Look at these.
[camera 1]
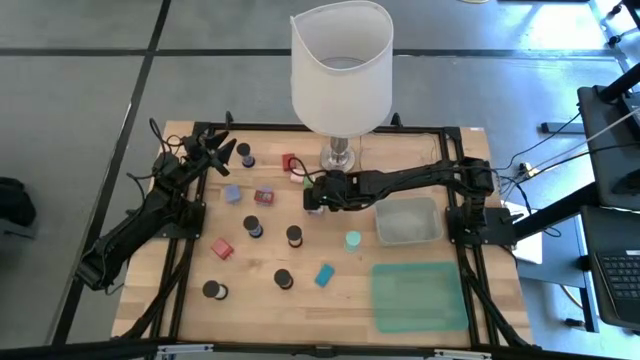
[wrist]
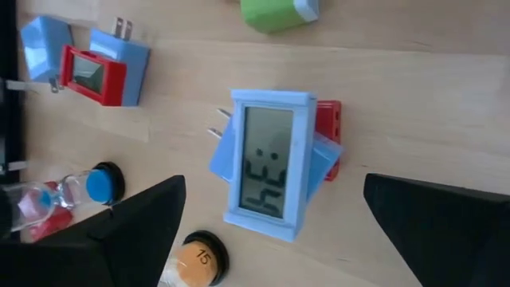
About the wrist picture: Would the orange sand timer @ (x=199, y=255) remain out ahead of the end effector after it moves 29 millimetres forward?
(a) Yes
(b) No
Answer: (a) Yes
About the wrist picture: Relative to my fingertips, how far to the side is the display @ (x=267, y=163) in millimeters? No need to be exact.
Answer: 5 millimetres to the left
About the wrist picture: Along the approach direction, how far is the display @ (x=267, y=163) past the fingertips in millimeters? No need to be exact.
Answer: 7 millimetres
